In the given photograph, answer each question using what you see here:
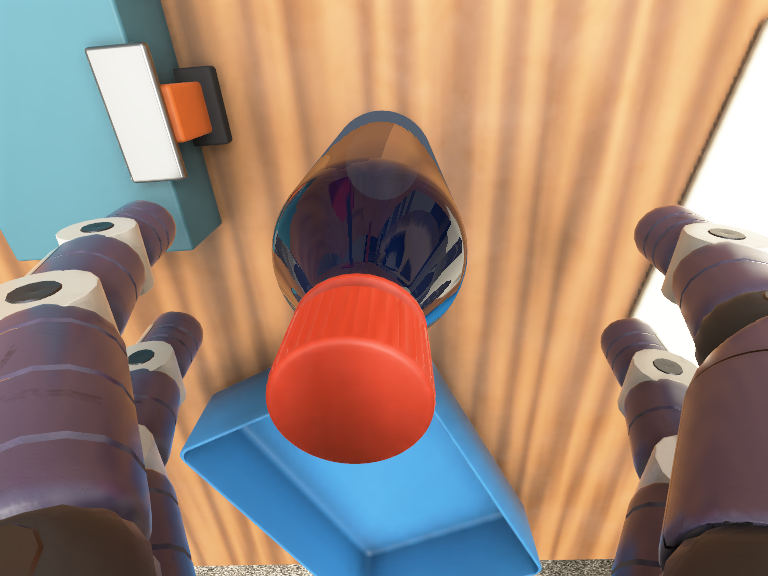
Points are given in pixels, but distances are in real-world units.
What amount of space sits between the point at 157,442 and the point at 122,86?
156 millimetres

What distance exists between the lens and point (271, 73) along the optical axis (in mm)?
227

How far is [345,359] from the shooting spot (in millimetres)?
66

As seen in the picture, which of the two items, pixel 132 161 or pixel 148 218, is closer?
pixel 148 218

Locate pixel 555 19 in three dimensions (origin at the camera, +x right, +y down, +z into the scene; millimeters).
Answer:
(88, -138, 212)

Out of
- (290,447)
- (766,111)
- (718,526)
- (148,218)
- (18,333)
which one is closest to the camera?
(718,526)

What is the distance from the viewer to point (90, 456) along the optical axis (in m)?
0.06

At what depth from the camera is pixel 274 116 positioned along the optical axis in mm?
237

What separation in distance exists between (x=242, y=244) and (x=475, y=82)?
0.574 feet

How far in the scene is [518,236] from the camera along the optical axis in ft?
0.88

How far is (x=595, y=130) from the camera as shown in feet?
0.78

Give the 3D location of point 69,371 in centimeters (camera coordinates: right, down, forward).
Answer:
(-6.0, 1.6, 7.8)

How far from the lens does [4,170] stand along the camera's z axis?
21.1 centimetres

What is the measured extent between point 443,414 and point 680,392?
0.15 meters

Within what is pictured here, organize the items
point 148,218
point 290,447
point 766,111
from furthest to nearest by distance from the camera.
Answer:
point 290,447, point 766,111, point 148,218

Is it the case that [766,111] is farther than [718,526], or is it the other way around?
[766,111]

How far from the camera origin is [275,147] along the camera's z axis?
246 millimetres

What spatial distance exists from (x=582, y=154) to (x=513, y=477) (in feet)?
0.95

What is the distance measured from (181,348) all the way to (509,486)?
312 millimetres

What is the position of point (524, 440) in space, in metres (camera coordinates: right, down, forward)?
(0.122, 0.133, 0.358)

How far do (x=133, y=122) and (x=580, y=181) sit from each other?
245 mm

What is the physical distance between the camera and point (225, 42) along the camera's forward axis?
22.0cm

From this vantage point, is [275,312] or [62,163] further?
[275,312]
